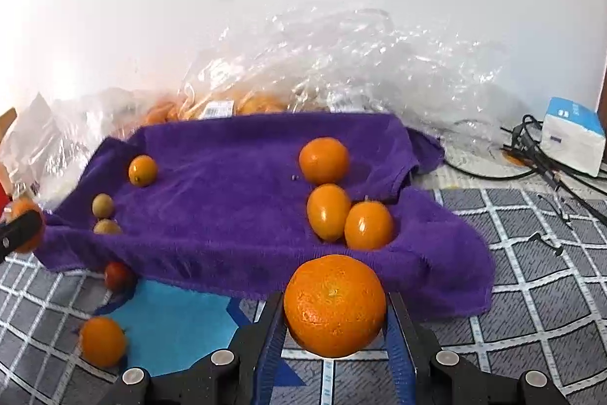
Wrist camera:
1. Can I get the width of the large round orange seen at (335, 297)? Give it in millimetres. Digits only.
37
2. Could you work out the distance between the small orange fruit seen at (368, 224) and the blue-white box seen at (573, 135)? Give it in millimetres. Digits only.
299
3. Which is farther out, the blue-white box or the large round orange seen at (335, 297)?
blue-white box
